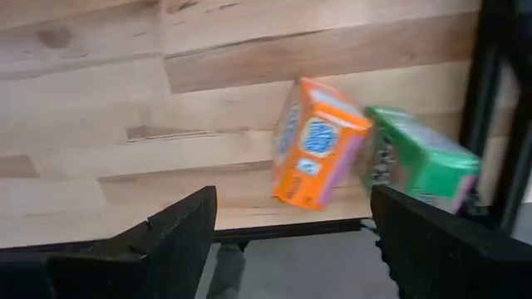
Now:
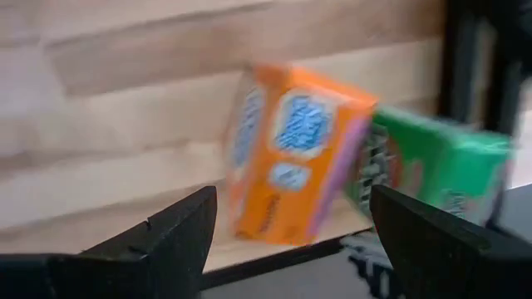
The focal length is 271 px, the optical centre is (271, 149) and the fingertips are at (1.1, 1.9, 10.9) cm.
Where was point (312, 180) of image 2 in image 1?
[322, 171]
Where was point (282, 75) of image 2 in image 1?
[310, 105]
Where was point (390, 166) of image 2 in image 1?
[392, 167]
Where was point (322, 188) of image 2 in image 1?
[329, 177]
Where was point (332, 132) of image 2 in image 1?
[337, 144]
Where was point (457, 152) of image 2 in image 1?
[433, 164]
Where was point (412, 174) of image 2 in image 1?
[404, 176]
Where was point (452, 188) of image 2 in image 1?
[425, 189]
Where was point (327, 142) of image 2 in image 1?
[333, 150]
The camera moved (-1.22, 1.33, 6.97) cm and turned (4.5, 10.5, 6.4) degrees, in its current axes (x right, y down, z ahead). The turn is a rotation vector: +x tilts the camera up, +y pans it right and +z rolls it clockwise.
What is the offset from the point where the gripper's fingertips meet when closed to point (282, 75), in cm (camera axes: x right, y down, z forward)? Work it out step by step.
Same point in image 1: (310, 105)
Lens distortion: small
Without the rotation = (310, 105) rotated by (-4.5, -10.5, -6.4) degrees = (256, 126)
Shift in y = 126 − 75 = 51 px
Pixels from centre = 126 − 149 = -23 px
Depth = (focal length × move down − pixels from centre × move ahead) / shift = (271 × 1.33 − (-23) × 6.97) / 51 = (360.43 − (-160.31)) / 51 = 520.74 / 51 = 10.2 cm
Right of the camera = (x − centre x) × depth / focal length = (282 − 271) × 10.2 / 271 = 0.4 cm
Down from the camera = (y − centre y) × depth / focal length = (75 − 149) × 10.2 / 271 = -2.8 cm
From the fingertips = (right, down, depth) − fingertips = (0.4, -2.8, 10.2) − (1.1, 1.9, 10.9) = (-0.7, -4.7, -0.7) cm
Between the fingers? no
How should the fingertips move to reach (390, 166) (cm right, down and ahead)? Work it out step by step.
Same point in image 1: (392, 167)
Lens distortion: small
Without the rotation = (392, 167) rotated by (-4.5, -10.5, -6.4) degrees = (339, 177)
Shift in x = 339 − 390 = -51 px
Pixels from centre = 339 − 271 = 68 px
Depth = (focal length × move right − pixels from centre × move ahead) / shift = (271 × (-1.22) − 68 × 6.97) / (-51) = (-330.62 − 473.96) / (-51) = -804.58 / (-51) = 15.8 cm
Right of the camera = (x − centre x) × depth / focal length = (390 − 271) × 15.8 / 271 = 6.9 cm
Down from the camera = (y − centre y) × depth / focal length = (166 − 149) × 15.8 / 271 = 1.0 cm
From the fingertips = (right, down, depth) − fingertips = (6.9, 1.0, 15.8) − (1.1, 1.9, 10.9) = (5.8, -0.9, 4.9) cm
Between the fingers? no
